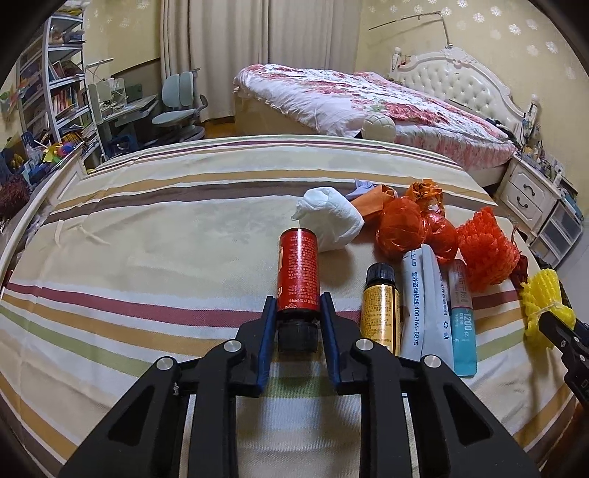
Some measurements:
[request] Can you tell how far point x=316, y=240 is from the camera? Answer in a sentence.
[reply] The depth is 140 millimetres.
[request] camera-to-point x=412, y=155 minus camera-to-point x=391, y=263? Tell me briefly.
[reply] By about 166 millimetres.
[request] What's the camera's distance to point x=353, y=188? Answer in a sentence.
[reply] It's roughly 235 millimetres from the lens.
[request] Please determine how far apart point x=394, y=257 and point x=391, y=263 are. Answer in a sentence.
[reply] It's about 16 millimetres.
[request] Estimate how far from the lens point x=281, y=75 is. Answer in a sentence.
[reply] It's 1236 millimetres away.
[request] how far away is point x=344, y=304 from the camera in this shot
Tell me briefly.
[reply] About 140 millimetres from the camera.
